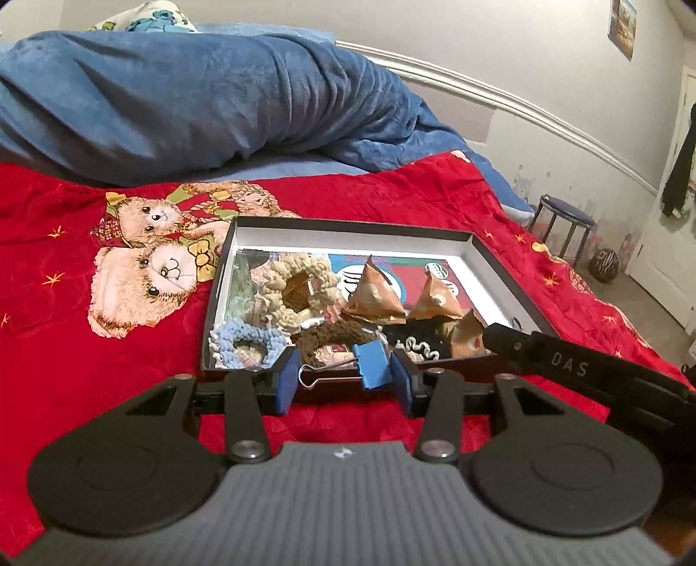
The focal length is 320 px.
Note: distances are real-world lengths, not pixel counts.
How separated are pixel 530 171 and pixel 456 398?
169.2 centimetres

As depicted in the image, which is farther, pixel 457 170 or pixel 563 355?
pixel 457 170

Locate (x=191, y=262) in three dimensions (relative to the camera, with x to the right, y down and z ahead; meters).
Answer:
(-0.173, -0.017, 0.338)

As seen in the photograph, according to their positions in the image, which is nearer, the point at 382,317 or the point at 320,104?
the point at 382,317

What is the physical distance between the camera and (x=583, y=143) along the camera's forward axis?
4.392ft

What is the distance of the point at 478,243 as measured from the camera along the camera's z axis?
0.422 meters

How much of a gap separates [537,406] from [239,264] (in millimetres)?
318

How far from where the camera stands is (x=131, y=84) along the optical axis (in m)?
0.372

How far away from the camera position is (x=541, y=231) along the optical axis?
1537 mm

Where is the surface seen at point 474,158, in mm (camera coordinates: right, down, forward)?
(335, -306, 750)

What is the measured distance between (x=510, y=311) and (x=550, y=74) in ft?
4.909

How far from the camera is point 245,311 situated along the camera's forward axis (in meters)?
0.289

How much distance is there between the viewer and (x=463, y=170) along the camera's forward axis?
26.49 inches

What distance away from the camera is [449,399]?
0.081 meters

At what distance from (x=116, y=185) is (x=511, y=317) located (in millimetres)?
646

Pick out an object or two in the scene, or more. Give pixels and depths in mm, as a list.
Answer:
- blue binder clip (370, 364): 142 mm
- beige crocheted scrunchie (300, 283): 266 mm
- light blue scrunchie (244, 342): 255 mm
- rumpled blue blanket (196, 96): 444 mm
- red bedspread (392, 205): 566 mm
- open black box (500, 278): 375 mm

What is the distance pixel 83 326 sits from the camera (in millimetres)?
222

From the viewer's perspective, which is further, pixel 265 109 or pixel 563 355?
pixel 265 109
